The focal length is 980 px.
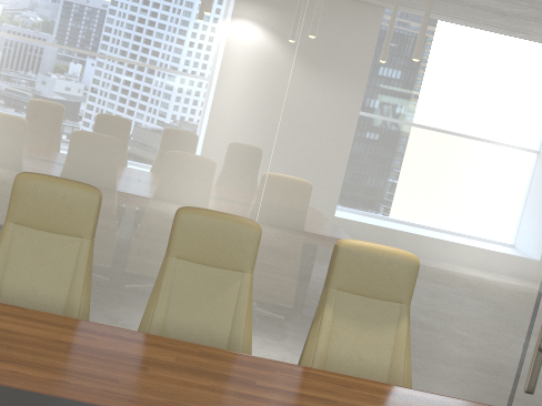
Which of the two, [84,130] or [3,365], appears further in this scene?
[84,130]

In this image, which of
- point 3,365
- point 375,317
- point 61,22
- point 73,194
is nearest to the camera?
point 3,365

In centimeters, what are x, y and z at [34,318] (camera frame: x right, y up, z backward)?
(-98, -48, -401)

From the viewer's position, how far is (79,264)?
4644 mm

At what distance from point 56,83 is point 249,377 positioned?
10.1 feet

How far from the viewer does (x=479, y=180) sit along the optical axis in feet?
22.0

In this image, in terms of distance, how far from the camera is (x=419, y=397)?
427cm

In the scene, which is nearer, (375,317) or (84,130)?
(375,317)

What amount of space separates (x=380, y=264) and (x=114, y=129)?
7.42 ft

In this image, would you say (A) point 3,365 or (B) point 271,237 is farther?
(B) point 271,237

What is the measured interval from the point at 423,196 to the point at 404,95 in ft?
2.24

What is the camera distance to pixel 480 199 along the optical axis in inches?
265

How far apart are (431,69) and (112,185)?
2218 millimetres

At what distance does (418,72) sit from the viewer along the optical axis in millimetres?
6561

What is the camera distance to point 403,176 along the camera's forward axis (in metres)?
6.64

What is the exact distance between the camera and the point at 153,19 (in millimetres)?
6310

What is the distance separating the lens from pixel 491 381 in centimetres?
691

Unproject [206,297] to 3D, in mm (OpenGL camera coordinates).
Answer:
(-313, -457, -4734)

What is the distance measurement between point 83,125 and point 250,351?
2309mm

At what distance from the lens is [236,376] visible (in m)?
3.90

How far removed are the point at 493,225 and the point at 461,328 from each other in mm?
731

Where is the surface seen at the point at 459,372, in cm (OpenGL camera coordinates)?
(127, -115, -687)

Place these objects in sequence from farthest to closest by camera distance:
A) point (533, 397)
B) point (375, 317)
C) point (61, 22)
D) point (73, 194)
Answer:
1. point (533, 397)
2. point (61, 22)
3. point (375, 317)
4. point (73, 194)
